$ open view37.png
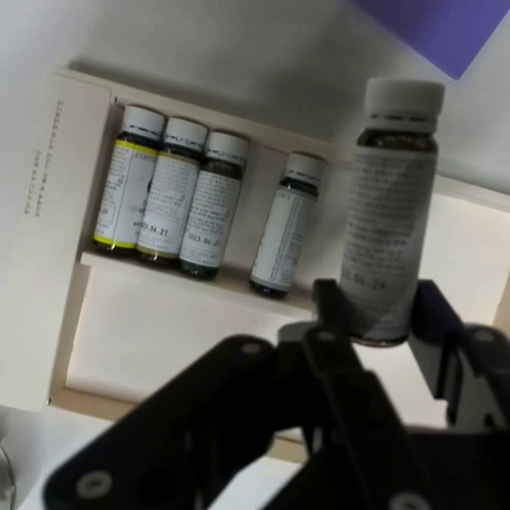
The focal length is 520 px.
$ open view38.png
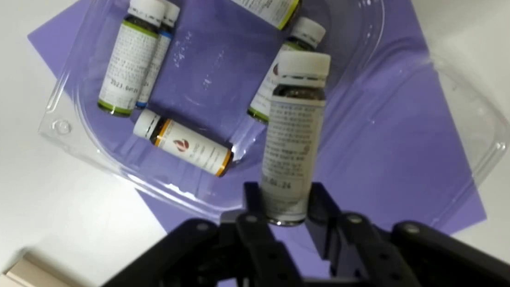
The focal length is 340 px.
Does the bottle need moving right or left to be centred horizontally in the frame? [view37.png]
left

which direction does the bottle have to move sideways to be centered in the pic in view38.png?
right

